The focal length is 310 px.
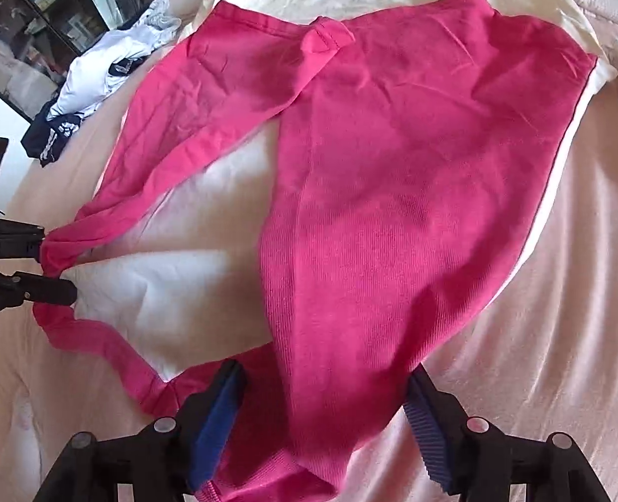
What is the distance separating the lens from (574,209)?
0.439 ft

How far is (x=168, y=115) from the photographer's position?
26.3 cm

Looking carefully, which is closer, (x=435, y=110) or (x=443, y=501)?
(x=443, y=501)

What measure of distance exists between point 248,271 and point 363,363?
87 mm

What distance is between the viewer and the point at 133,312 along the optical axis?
7.36 inches

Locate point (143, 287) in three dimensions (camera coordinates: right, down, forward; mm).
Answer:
(-115, 23, 189)

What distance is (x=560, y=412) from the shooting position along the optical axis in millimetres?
97

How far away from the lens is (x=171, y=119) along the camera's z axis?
0.848 feet

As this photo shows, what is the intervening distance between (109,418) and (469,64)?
0.379m

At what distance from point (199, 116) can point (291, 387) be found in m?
0.235

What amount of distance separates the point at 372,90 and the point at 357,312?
0.536 ft

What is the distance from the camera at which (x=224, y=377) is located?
103 mm

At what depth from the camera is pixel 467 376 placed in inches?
4.84

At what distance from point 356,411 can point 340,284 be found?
0.175 ft

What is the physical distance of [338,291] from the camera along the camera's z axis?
12.7 cm

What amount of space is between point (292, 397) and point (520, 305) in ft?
0.393

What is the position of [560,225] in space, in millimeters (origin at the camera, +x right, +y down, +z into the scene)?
(145, -19, 134)

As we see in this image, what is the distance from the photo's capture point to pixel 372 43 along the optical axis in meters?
0.221

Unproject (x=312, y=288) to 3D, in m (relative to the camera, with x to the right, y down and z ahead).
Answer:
(0.002, 0.016, 0.128)

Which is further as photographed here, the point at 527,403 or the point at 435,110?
the point at 435,110

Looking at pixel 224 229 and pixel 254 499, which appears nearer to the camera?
pixel 254 499
